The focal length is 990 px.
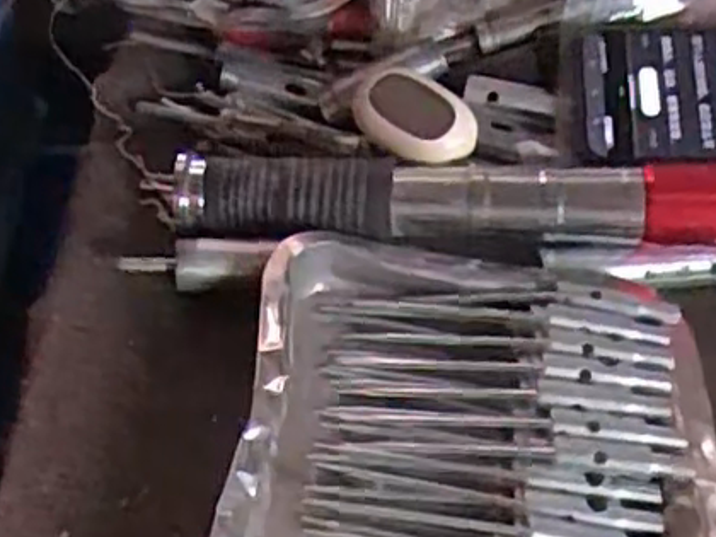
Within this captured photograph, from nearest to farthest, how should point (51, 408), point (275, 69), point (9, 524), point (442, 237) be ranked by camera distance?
1. point (9, 524)
2. point (51, 408)
3. point (442, 237)
4. point (275, 69)

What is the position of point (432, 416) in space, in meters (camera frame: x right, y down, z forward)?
(0.029, 0.060, 0.411)

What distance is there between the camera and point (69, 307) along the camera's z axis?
455 mm

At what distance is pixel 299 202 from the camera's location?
18.34 inches

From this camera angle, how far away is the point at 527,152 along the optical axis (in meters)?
0.49

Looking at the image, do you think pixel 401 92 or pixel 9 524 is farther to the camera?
pixel 401 92

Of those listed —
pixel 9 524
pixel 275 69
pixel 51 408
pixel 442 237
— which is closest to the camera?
pixel 9 524

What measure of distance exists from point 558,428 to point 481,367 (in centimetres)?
4.0

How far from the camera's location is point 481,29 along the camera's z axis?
1.740ft

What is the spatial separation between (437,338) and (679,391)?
0.322 feet

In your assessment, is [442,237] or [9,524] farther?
[442,237]

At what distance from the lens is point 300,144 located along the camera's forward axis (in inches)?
19.84

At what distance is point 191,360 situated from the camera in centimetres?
44.8

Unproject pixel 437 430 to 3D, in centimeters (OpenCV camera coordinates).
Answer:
(3.0, 6.5, 40.7)

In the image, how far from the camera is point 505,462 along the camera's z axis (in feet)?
1.31

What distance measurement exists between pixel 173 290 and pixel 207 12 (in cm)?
17.5

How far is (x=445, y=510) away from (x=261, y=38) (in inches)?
11.76

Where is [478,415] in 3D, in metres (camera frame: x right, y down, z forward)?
(0.047, 0.059, 0.409)

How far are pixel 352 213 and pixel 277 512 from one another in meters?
0.15

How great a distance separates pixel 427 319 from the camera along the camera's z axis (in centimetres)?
44.1

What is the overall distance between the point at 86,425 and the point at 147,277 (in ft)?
0.26

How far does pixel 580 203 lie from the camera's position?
462mm
